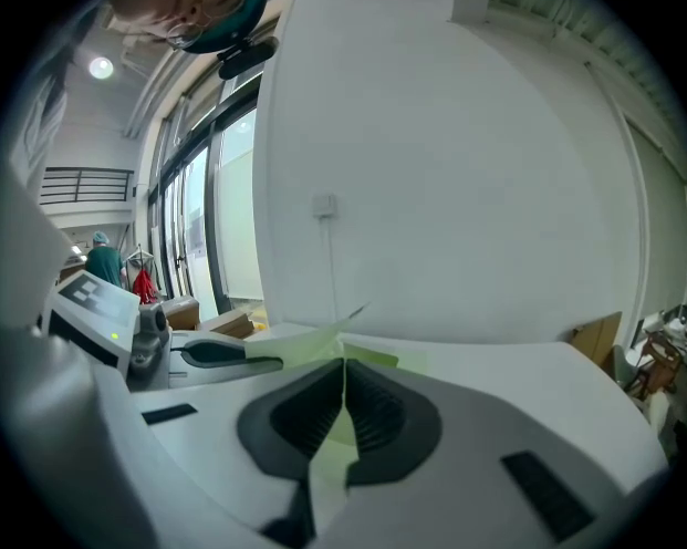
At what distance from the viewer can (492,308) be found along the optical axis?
44.3cm

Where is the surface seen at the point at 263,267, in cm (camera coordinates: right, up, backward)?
(-37.7, 3.5, -74.6)

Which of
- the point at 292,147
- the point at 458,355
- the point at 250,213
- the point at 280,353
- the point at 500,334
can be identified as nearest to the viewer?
the point at 280,353

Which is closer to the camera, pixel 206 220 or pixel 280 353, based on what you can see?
pixel 280 353

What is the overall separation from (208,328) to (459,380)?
943mm

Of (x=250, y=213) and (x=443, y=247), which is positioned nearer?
(x=443, y=247)

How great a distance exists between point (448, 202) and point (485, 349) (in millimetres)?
471

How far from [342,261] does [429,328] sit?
404 mm

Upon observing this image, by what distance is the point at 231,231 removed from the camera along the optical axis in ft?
4.128

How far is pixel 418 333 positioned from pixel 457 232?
14.78 inches

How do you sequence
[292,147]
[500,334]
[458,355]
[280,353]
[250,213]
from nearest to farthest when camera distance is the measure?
[280,353] → [458,355] → [500,334] → [292,147] → [250,213]

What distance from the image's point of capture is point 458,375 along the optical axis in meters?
0.299

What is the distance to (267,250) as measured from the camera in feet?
2.405

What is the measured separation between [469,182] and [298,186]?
25.39 inches

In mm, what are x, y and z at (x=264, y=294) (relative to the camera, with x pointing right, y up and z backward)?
(-384, -99, -767)

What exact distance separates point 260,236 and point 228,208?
89.7 centimetres

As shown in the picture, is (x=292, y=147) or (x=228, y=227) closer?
(x=292, y=147)

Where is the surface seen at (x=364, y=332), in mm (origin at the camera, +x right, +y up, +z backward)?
(82, -230, -630)

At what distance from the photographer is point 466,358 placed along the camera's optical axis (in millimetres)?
353

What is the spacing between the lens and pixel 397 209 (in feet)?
1.713

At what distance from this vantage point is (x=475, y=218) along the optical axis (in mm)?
433

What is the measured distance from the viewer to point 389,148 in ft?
1.617

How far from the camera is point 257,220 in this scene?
28.41 inches
